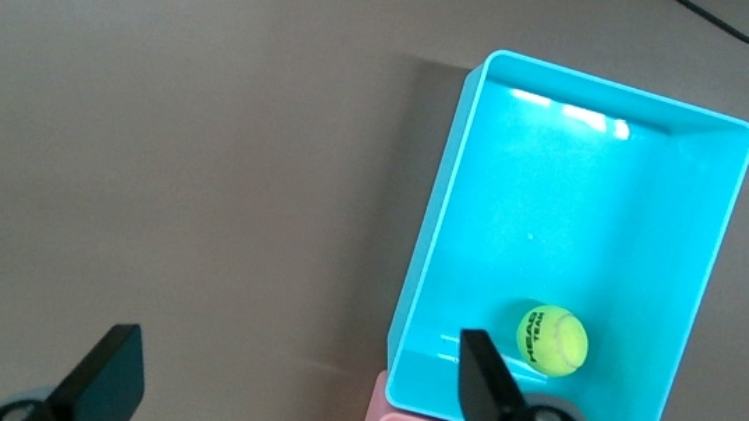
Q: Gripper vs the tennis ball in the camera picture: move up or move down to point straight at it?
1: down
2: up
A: 1: down
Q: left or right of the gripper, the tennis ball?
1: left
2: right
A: 2: right
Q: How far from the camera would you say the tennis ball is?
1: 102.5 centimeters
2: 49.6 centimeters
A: 2: 49.6 centimeters
